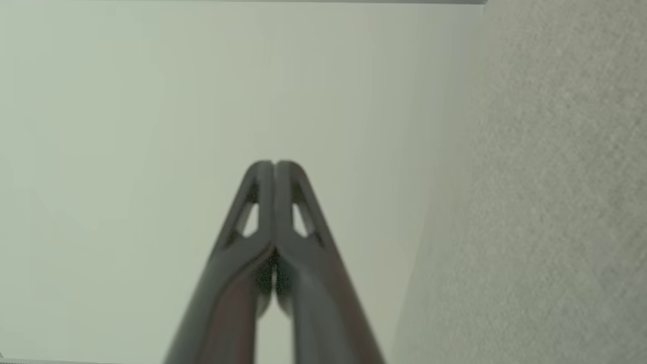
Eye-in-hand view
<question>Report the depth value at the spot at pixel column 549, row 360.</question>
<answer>~9.9 inches.</answer>
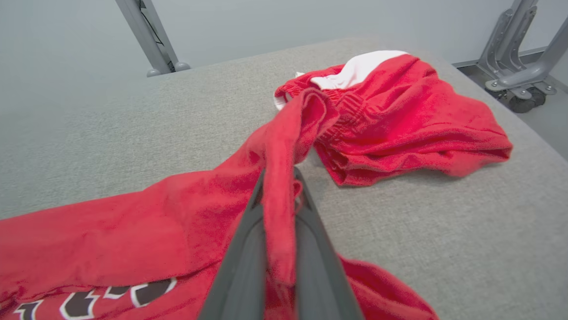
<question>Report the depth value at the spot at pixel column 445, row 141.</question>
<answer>~7.2 inches.</answer>
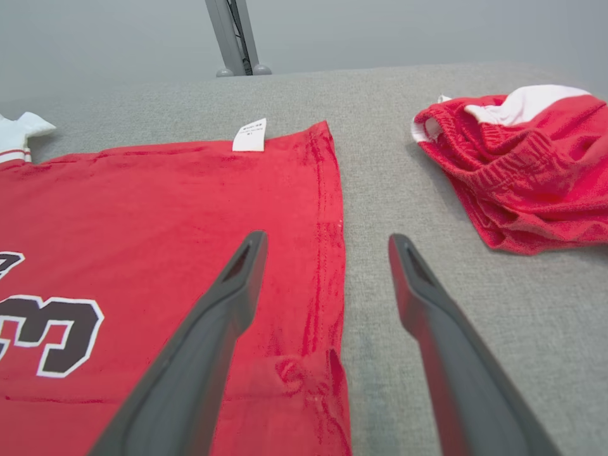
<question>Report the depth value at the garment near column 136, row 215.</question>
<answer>~9.1 inches.</answer>
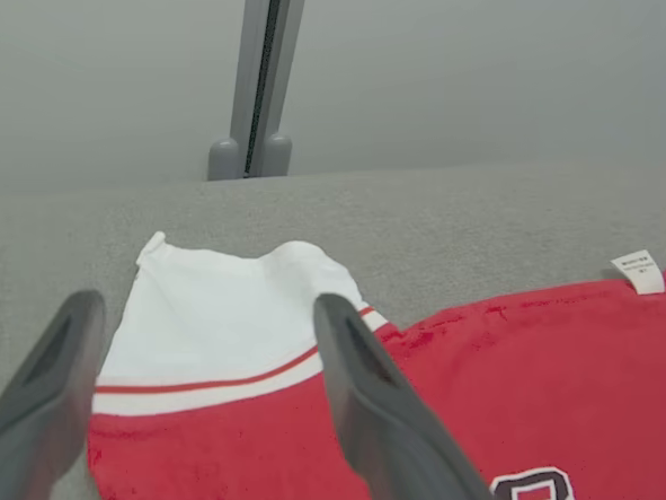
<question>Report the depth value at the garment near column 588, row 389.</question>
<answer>~12.9 inches.</answer>
